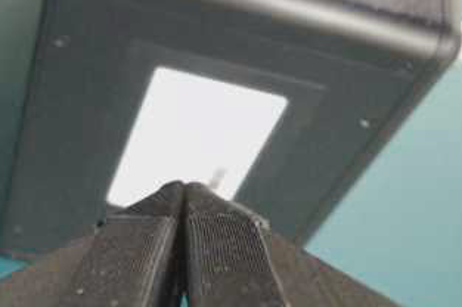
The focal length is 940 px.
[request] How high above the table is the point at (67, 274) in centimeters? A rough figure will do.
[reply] 29
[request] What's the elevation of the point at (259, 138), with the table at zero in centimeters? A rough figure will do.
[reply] 13
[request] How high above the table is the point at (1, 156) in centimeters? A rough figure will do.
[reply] 0
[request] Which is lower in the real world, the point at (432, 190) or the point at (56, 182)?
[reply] point at (432, 190)
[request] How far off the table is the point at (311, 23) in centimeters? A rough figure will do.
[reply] 19
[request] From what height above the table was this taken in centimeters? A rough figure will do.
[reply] 38
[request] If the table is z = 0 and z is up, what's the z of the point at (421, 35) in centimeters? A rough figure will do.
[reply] 19
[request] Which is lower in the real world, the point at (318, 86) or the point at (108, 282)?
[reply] point at (318, 86)
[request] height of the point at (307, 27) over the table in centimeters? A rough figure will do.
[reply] 19
